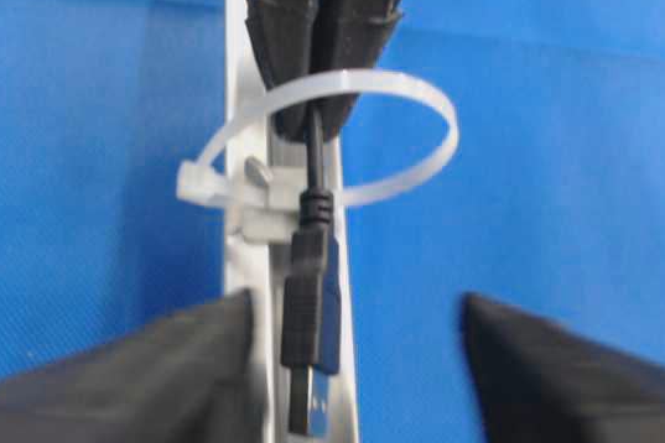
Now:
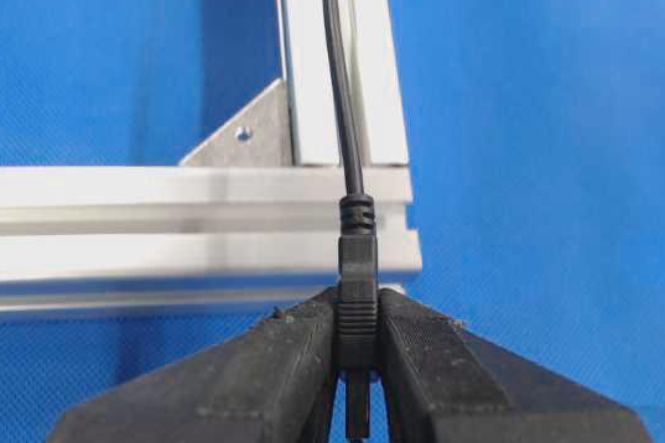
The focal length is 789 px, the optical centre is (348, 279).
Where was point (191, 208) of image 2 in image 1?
out of view
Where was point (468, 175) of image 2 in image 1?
out of view
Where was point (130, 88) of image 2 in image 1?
out of view
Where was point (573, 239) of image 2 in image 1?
out of view
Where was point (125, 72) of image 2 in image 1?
out of view
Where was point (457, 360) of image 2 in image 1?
on the gripper
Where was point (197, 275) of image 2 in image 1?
out of view
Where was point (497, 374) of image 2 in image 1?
on the gripper
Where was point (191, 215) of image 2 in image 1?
out of view
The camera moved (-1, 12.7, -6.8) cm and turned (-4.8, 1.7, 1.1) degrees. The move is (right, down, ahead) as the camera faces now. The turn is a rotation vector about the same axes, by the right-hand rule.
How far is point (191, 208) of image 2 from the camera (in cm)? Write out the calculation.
Same point in image 1: out of view, so can't triangulate
Depth by eye: about 19.6 cm
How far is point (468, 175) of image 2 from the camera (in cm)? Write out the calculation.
Same point in image 1: out of view, so can't triangulate
Depth by eye: about 24.2 cm
